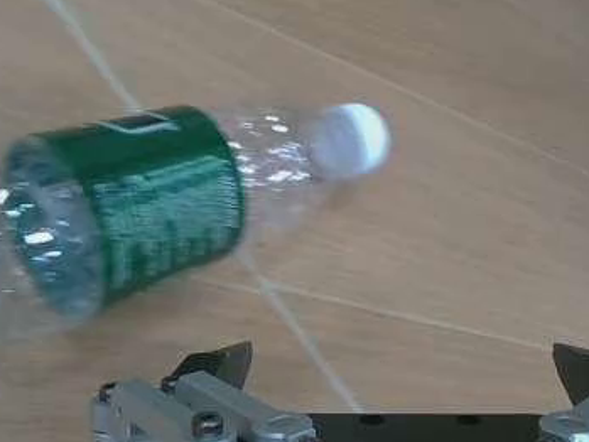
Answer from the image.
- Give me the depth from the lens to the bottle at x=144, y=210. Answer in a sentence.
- The distance between the lens and the bottle at x=144, y=210 is 20.2 centimetres.
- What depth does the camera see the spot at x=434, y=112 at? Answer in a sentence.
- The spot at x=434, y=112 has a depth from the camera of 39.3 centimetres.
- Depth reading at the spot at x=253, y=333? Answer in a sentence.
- From the lens, the spot at x=253, y=333 is about 27.4 centimetres away.
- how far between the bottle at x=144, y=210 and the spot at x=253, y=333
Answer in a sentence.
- The Euclidean distance from the bottle at x=144, y=210 to the spot at x=253, y=333 measures 9.2 centimetres.
